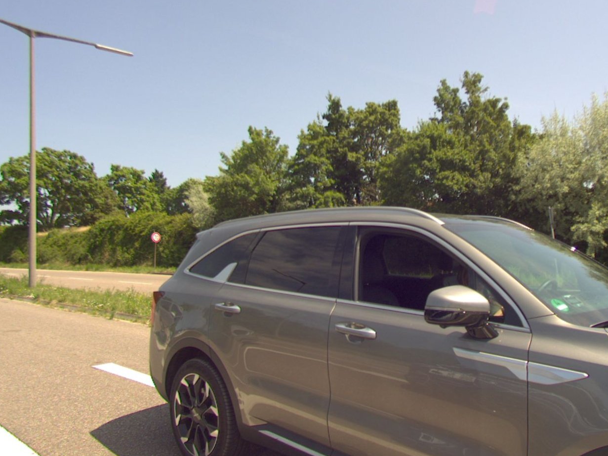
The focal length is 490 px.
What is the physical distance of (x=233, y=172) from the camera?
30.1m

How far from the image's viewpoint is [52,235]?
56.1 m

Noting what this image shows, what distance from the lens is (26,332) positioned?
9.92 m

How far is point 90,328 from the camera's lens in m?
10.2

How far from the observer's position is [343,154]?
29654 mm

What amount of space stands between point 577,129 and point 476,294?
20.0m

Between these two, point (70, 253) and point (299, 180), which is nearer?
point (299, 180)

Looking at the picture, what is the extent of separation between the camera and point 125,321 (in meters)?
10.9

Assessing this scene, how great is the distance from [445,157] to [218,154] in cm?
1433

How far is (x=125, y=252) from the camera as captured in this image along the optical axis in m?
42.3

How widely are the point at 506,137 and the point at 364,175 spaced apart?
9431 millimetres

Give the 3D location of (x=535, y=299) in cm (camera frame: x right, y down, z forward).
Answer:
(155, 46, 314)

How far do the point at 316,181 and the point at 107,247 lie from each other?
941 inches

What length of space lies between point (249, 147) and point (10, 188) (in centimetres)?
4179

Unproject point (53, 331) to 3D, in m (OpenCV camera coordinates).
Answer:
(-4.68, 1.91, 9.86)

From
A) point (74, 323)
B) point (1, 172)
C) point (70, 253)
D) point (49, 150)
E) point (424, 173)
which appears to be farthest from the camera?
point (49, 150)

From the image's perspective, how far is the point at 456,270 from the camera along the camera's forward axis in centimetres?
343

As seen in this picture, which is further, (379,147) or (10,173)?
(10,173)

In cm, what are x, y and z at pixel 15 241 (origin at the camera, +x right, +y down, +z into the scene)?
(-3382, 163, 6277)

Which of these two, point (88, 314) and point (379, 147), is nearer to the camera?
point (88, 314)

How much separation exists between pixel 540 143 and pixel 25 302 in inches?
833

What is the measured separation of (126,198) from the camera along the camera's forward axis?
82.8 m

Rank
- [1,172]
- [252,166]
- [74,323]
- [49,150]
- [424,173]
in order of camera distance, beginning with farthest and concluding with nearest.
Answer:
[49,150] → [1,172] → [252,166] → [424,173] → [74,323]
